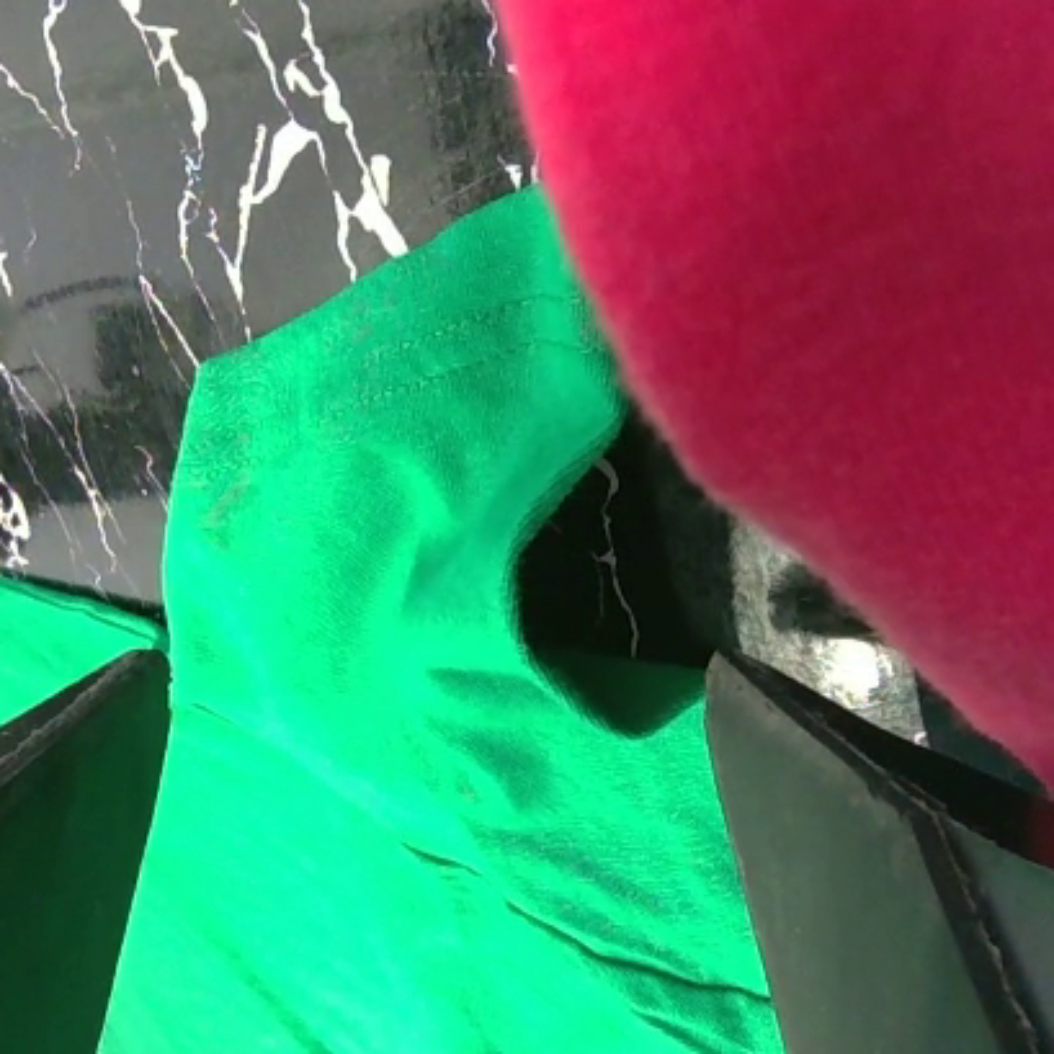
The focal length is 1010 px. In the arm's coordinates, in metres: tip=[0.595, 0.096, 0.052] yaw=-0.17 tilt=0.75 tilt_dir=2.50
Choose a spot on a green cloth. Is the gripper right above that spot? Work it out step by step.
Green cloth: at (439, 908)
Going straight down, the gripper lands at: (497, 616)
Gap right in the image ≈ -0.035 m
Gap up in the image ≈ -0.124 m
Image right, in the arm's axes = (cos(yaw), sin(yaw)) = (cos(-0.17), sin(-0.17)) = (0.986, -0.169)
Image up, in the arm's axes = (-sin(yaw), cos(yaw)) = (0.169, 0.986)
Move = gap right · image right + gap up · image up = -0.035 · (0.986, -0.169) + (-0.124) · (0.169, 0.986) = (-0.055, -0.116) m
New position = tip + move = (0.595, 0.096) + (-0.055, -0.116) = (0.540, -0.020) m
Length of the move = √((-0.055)² + (-0.116)²) = 0.128 m
Lined up (within 0.02 m)? 0.128 ≥ 0.02, so no
